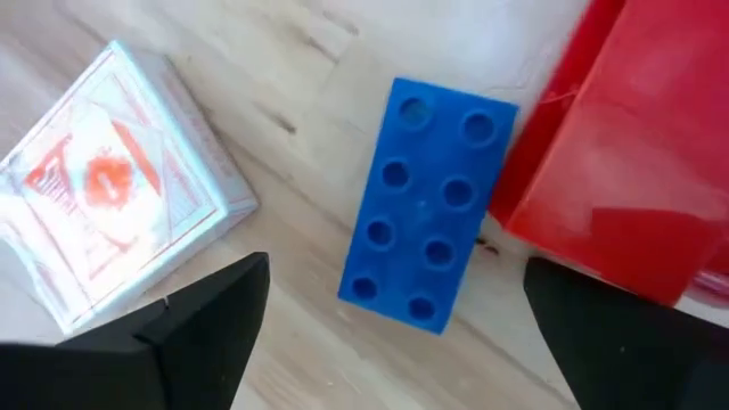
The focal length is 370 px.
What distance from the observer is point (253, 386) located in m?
0.145

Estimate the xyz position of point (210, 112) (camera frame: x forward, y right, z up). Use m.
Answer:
(0.131, -0.055, 0.034)

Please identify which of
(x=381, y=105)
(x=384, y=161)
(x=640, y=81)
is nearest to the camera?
(x=640, y=81)

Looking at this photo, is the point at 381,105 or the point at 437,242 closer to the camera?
the point at 437,242

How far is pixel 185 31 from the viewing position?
0.423 feet

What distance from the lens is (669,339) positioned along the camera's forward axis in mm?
62

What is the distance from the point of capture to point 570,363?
0.087 m

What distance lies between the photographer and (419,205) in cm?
9.4

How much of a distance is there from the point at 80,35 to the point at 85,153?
0.052m

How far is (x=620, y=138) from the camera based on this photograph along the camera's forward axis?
0.234 feet

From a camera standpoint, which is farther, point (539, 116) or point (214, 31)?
point (214, 31)

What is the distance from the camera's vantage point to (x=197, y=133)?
0.124m

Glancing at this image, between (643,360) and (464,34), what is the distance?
90 mm

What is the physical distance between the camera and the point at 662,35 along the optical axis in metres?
0.067

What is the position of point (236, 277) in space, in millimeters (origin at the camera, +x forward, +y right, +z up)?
(86, -30, -17)

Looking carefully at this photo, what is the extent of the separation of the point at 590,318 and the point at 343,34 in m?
0.102

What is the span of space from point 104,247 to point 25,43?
0.094 metres

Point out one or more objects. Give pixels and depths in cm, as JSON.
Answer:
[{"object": "blue brick", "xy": [431, 205], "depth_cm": 9.3}, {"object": "large red brick", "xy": [638, 160], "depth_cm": 7.1}, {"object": "red-and-white card box", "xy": [108, 195], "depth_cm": 12.5}]
